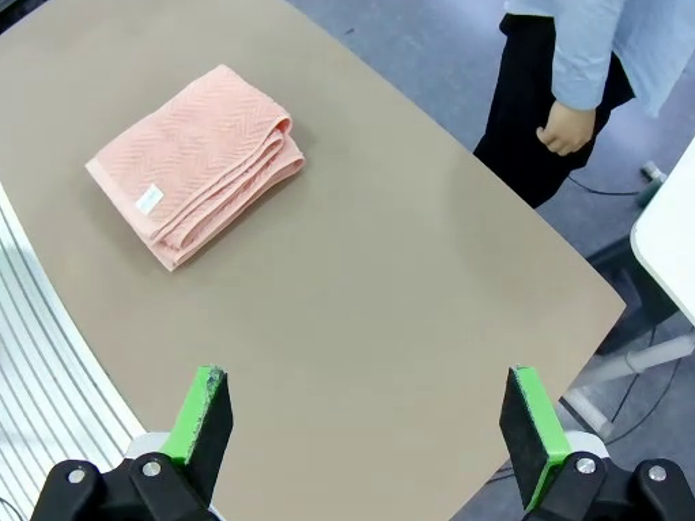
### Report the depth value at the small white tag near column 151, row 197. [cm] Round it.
about 61 centimetres

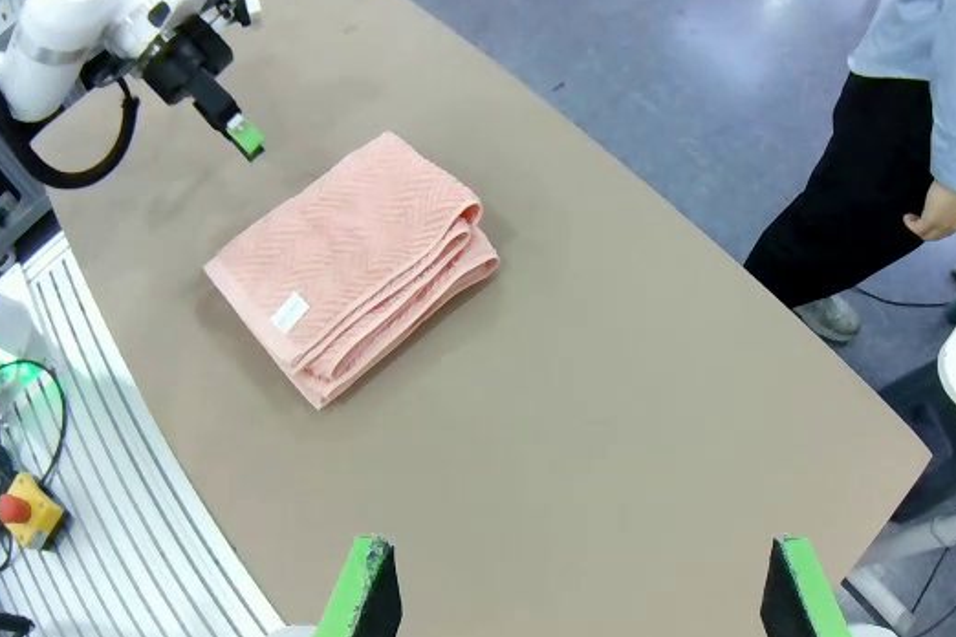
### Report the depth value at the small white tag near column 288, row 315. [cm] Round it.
about 61 centimetres

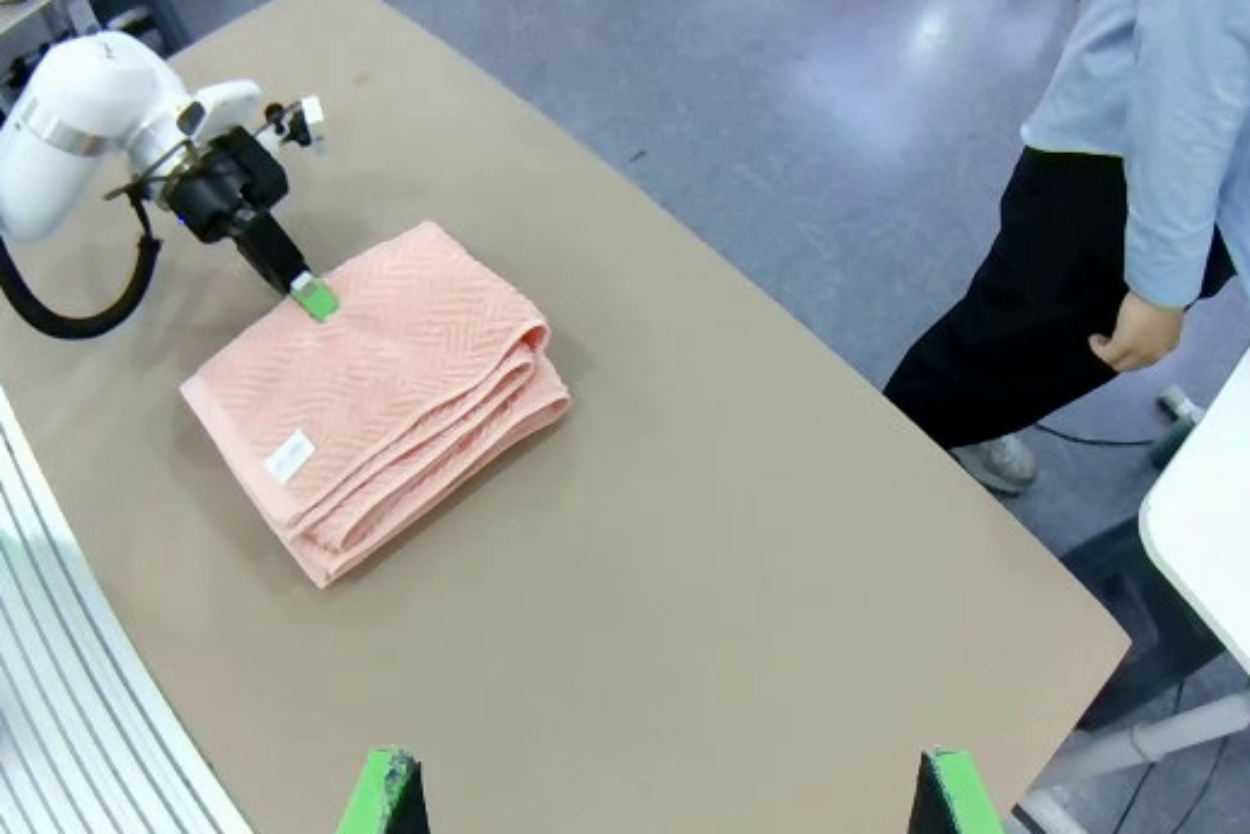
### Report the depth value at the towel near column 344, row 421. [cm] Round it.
about 62 centimetres

